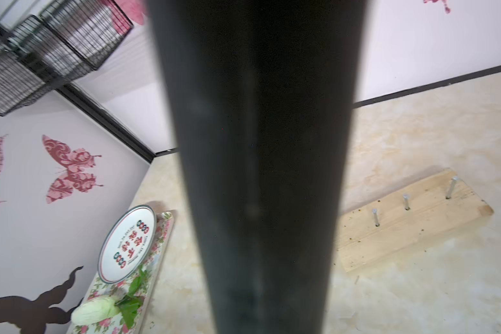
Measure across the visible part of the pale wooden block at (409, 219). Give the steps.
Actual span ≈ 8.0 cm
Endpoints: (397, 191), (420, 243)
Span in pixels = √((420 − 397)² + (243 − 191)²) = 57 px
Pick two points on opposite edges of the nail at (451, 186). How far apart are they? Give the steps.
Actual span ≈ 3.5 cm
Endpoints: (446, 199), (456, 176)
Span in pixels = √((456 − 446)² + (199 − 176)²) = 25 px
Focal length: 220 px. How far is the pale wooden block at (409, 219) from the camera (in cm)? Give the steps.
Depth = focal length × actual span / span in pixels = 220 × 8.0 / 57 = 30.9 cm
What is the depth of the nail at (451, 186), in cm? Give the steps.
Depth = focal length × actual span / span in pixels = 220 × 3.5 / 25 = 30.8 cm
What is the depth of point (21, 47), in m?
0.519
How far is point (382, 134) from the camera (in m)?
0.458
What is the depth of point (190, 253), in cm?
51.6
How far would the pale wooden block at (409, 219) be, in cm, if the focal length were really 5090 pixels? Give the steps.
Depth = focal length × actual span / span in pixels = 5090 × 8.0 / 57 = 714.4 cm
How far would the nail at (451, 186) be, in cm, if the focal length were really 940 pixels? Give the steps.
Depth = focal length × actual span / span in pixels = 940 × 3.5 / 25 = 131.6 cm
